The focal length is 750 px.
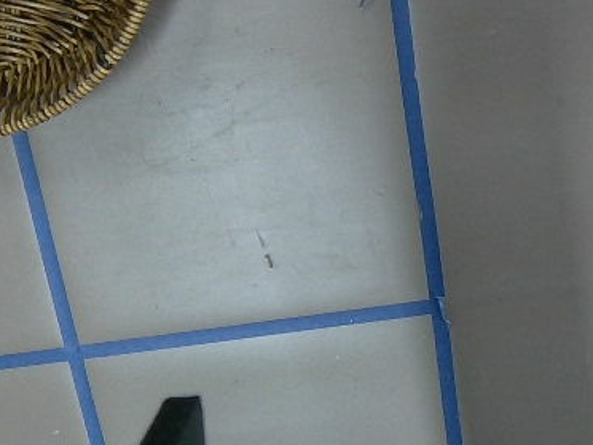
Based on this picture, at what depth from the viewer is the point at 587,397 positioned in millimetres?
479

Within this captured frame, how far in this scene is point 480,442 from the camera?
496 millimetres

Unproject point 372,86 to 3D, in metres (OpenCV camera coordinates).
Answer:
(0.044, -0.079, 0.430)

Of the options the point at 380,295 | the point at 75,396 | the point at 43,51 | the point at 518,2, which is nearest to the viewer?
the point at 518,2

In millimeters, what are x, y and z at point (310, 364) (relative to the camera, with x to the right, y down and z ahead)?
(9, 92, 491)

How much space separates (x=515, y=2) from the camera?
0.407 metres

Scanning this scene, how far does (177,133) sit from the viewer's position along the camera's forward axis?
0.451 metres

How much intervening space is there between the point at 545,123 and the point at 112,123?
0.258 metres

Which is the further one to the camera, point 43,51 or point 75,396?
point 75,396

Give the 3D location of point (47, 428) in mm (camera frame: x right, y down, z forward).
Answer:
(-166, 137, 525)

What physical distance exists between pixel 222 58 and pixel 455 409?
269mm

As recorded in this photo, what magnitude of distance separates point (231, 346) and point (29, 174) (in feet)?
0.540

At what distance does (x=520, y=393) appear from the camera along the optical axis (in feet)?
1.581

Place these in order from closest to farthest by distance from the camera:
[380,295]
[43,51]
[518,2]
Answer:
1. [518,2]
2. [43,51]
3. [380,295]

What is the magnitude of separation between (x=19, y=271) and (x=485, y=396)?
1.012 ft

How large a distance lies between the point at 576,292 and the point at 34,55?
35.6 cm

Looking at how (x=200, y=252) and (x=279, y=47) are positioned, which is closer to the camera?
(x=279, y=47)

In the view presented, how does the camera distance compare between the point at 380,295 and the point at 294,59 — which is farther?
the point at 380,295

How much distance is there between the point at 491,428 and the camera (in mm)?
492

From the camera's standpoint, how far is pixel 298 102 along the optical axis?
0.438m

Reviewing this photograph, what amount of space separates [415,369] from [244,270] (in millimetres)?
127

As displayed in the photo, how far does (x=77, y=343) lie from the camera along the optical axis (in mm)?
503

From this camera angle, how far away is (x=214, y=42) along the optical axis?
432 mm
